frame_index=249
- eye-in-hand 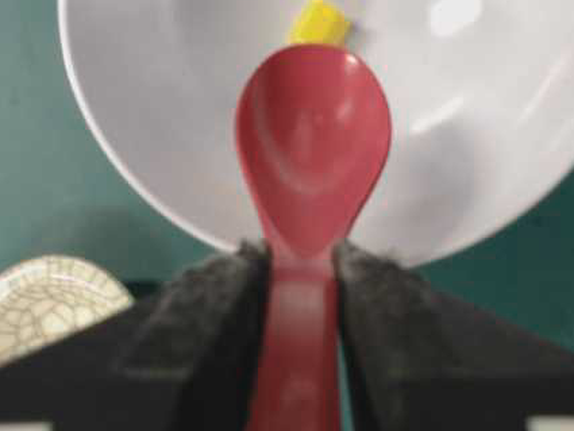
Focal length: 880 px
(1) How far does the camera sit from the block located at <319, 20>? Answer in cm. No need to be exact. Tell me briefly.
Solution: 27 cm.
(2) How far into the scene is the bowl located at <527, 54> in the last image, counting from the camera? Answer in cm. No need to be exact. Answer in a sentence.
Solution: Its depth is about 26 cm.
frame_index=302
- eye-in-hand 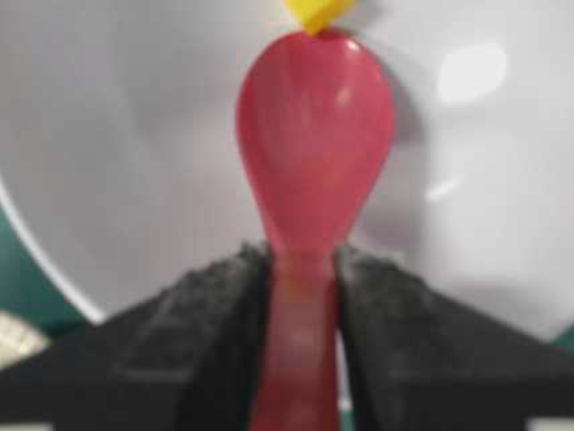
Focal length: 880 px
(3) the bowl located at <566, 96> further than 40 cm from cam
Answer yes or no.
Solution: no
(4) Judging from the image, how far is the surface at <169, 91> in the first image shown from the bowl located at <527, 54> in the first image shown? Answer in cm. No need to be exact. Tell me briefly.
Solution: Close to 11 cm.
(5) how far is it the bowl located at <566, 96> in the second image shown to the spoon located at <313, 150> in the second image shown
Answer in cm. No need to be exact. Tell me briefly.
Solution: Somewhere around 6 cm.
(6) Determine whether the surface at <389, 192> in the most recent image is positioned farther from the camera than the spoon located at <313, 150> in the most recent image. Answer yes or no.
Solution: yes
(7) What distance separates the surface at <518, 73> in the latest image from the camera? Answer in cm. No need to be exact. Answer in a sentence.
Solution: The surface at <518, 73> in the latest image sits about 22 cm away.
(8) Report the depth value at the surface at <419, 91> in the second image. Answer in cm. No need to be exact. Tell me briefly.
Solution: 23 cm or so.
